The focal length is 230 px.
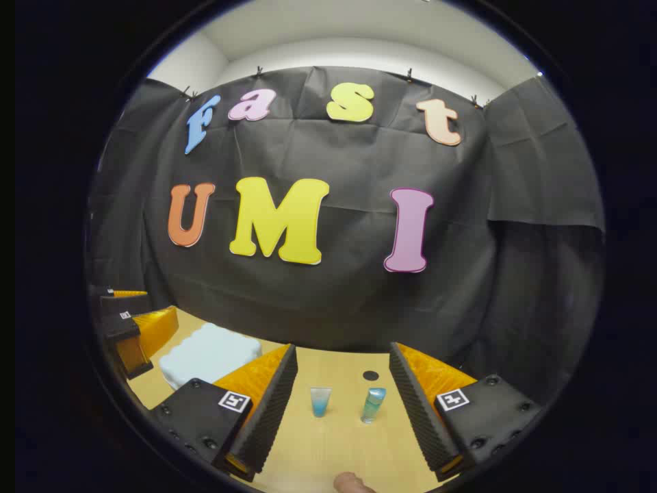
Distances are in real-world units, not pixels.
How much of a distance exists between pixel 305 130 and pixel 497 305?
3.775 feet

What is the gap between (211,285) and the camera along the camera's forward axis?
2.613ft

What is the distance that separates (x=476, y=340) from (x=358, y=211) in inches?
33.21

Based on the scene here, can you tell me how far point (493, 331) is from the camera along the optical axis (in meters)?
0.639

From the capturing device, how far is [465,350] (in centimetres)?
70.2

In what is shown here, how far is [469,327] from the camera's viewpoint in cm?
70.0

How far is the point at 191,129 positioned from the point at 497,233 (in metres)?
1.622

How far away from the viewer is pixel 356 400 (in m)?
0.458

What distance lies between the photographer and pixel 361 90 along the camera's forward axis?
70.2 cm

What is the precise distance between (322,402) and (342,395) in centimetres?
17.3

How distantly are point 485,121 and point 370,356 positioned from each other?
136.7 cm

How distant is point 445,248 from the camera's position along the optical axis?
0.701m

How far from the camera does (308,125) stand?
2.403 feet

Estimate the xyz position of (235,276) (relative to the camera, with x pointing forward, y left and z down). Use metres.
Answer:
(0.776, 0.369, 0.133)

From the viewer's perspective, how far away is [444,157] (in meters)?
0.676

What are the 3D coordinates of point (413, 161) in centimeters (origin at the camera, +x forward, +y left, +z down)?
(69.4, -30.8, -36.4)

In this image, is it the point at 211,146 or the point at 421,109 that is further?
the point at 211,146

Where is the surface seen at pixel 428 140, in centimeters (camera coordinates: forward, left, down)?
(69.0, -39.1, -49.2)

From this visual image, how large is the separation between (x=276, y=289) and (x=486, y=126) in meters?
1.298

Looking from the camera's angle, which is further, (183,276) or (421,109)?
(183,276)
